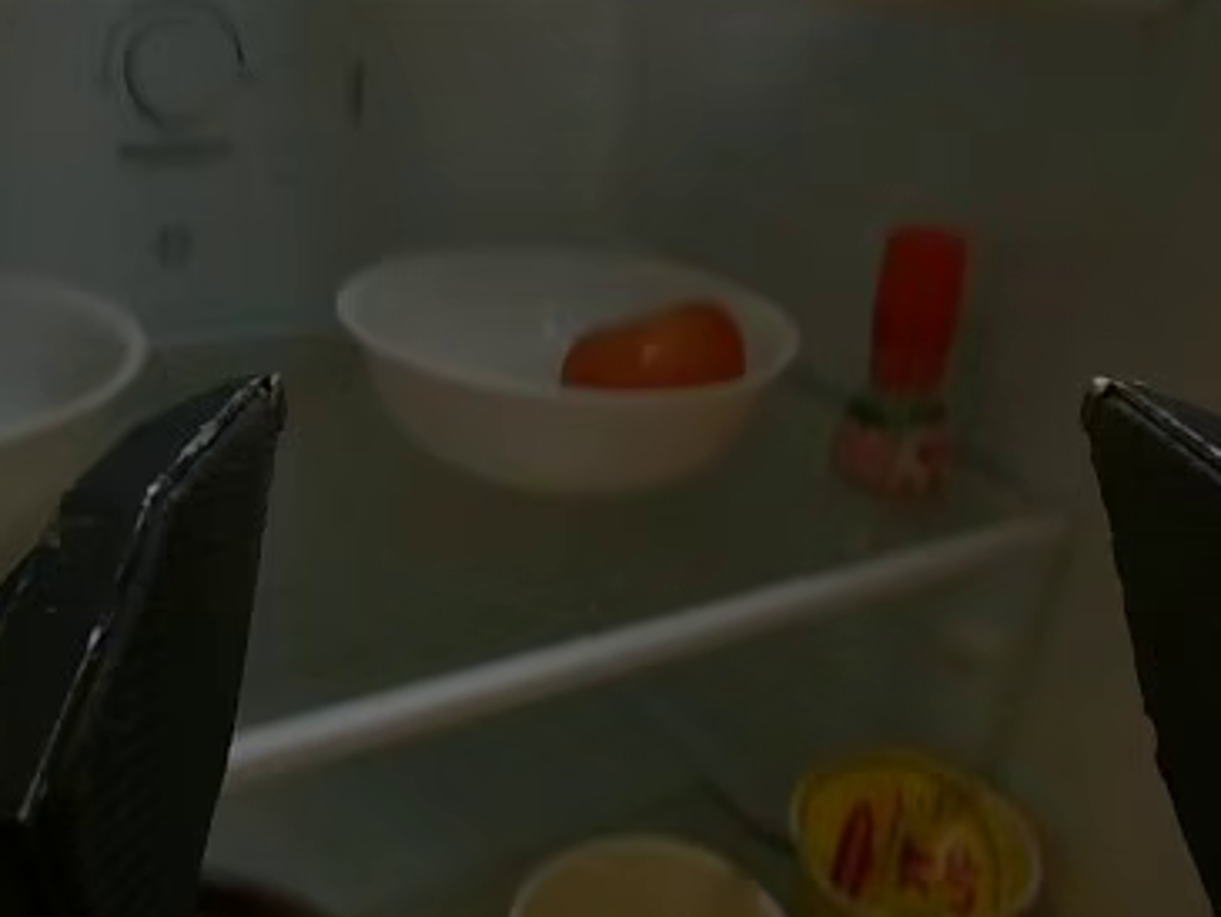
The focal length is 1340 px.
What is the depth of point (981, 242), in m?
0.471
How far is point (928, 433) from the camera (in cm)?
44.9
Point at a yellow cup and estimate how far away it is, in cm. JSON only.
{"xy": [918, 861], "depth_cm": 46.5}
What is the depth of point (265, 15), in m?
0.530
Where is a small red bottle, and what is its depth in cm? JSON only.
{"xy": [898, 426], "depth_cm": 44.9}
